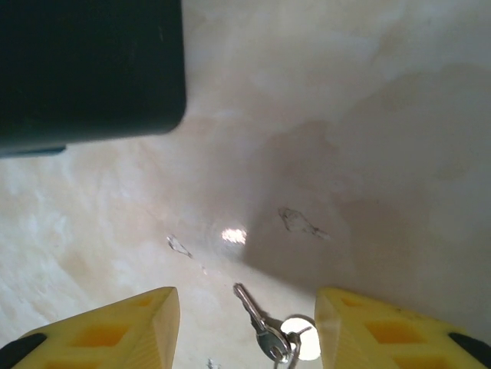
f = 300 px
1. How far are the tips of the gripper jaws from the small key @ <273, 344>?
About 26 mm
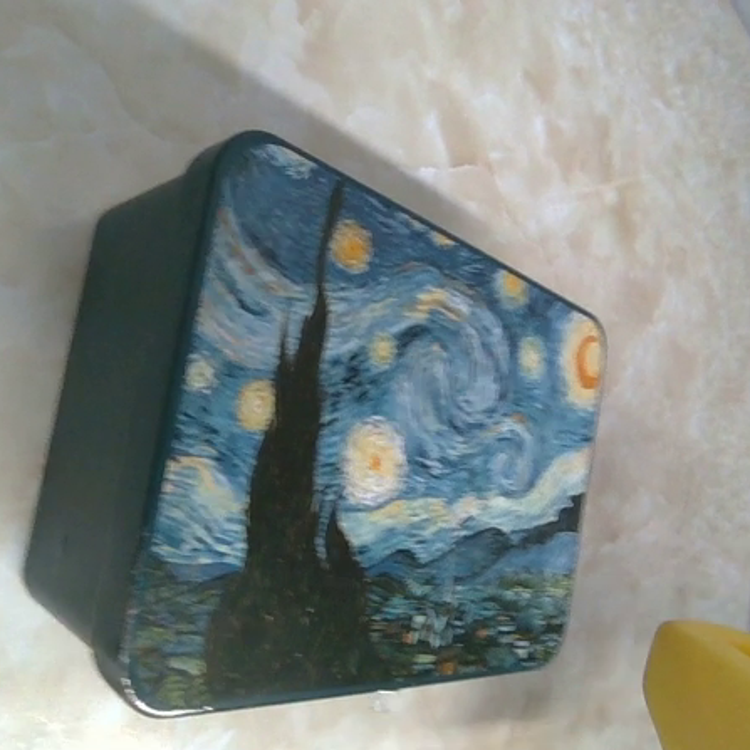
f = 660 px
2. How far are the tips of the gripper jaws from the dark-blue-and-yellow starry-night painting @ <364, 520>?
About 78 mm
